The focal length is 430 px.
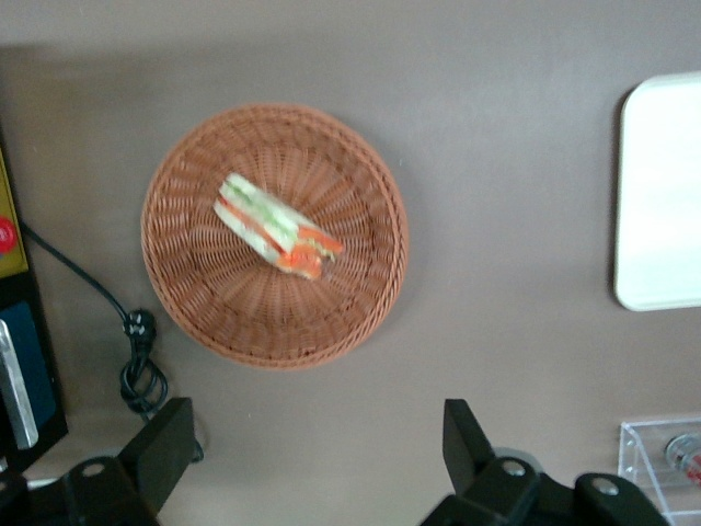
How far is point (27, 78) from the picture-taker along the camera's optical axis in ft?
1.596

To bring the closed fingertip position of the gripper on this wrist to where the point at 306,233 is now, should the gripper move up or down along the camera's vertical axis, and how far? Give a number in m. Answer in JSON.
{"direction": "up", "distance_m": 0.087}

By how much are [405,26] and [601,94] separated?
0.236 meters

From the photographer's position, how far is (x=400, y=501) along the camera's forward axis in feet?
1.945

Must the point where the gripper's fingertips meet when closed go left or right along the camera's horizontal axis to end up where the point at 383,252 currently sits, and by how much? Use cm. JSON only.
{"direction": "right", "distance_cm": 4.7}

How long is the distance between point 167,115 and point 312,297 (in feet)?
0.898

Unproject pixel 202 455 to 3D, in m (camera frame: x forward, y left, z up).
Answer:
(0.573, 0.205, -0.253)

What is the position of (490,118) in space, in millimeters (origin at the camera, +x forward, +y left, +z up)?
(489, -158, 173)

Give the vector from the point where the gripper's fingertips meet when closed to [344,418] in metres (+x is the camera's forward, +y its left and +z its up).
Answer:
(0.404, 0.000, -0.147)

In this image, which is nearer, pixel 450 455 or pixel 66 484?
pixel 66 484

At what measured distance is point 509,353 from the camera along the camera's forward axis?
54.7 centimetres

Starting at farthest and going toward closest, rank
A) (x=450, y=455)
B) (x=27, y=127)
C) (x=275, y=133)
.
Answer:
1. (x=27, y=127)
2. (x=275, y=133)
3. (x=450, y=455)

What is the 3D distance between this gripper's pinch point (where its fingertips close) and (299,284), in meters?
0.365

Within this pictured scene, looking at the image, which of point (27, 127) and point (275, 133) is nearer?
point (275, 133)

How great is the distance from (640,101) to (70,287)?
72.0 cm

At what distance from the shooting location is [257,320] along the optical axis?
53.4 cm

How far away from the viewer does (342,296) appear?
0.525 metres

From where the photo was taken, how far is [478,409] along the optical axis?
0.563m

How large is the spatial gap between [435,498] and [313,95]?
553mm

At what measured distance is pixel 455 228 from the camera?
0.515 metres

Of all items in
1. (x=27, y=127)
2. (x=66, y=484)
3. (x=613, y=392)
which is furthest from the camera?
(x=613, y=392)

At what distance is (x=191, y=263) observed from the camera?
0.518 metres

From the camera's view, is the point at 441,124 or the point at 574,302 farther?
the point at 574,302

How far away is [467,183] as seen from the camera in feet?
1.654

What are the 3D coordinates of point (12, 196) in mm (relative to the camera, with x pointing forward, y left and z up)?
(511, 413, 87)

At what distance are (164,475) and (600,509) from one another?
0.376 ft

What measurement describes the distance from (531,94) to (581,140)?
7.9cm
